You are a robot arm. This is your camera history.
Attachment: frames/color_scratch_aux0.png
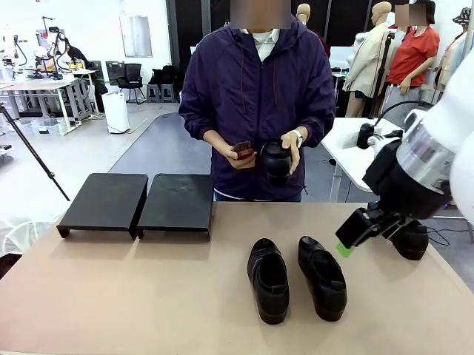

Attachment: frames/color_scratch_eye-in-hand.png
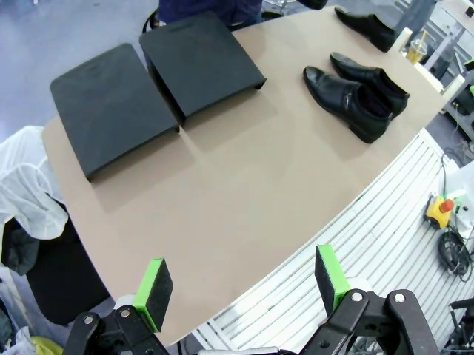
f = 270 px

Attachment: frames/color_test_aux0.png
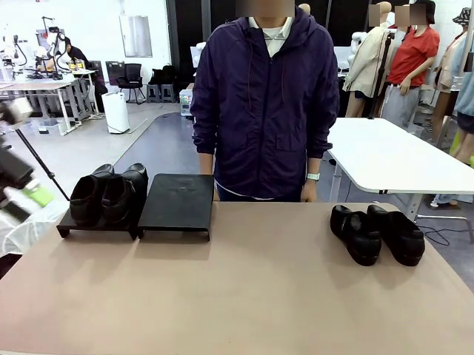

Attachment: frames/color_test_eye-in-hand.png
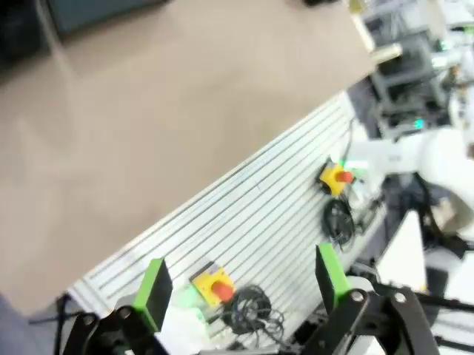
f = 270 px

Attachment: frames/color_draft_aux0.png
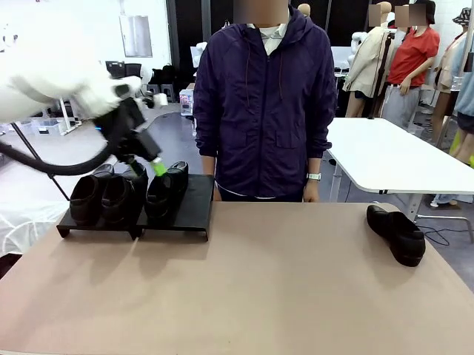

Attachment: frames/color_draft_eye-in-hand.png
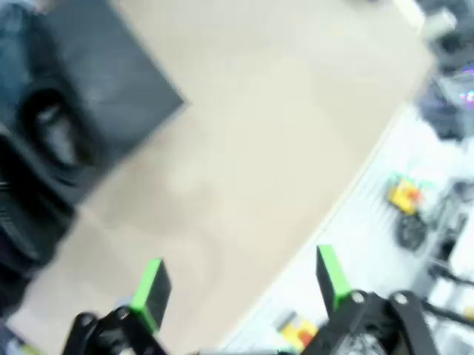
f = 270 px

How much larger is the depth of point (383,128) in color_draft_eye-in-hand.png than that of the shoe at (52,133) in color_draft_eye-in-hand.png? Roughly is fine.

0.26 m more distance.

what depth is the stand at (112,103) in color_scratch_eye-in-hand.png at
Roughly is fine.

It's 0.49 m away.

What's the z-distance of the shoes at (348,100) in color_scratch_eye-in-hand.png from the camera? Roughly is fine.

I'd estimate 0.59 m.

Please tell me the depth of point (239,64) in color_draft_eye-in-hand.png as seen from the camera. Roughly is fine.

Depth: 0.44 m.

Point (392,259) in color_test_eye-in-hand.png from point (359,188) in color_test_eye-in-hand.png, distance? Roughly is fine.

Somewhere around 0.36 m.

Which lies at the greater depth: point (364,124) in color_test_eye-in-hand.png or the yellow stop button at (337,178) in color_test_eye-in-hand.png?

My answer is point (364,124) in color_test_eye-in-hand.png.

